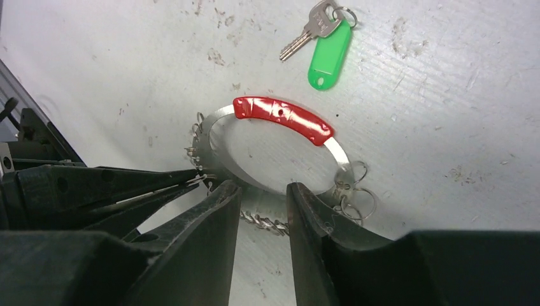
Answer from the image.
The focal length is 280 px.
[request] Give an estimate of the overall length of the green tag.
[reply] 4.4 centimeters.
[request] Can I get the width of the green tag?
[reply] 2.2 centimeters.
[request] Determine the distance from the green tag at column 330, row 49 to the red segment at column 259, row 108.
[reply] 6.7 centimeters.
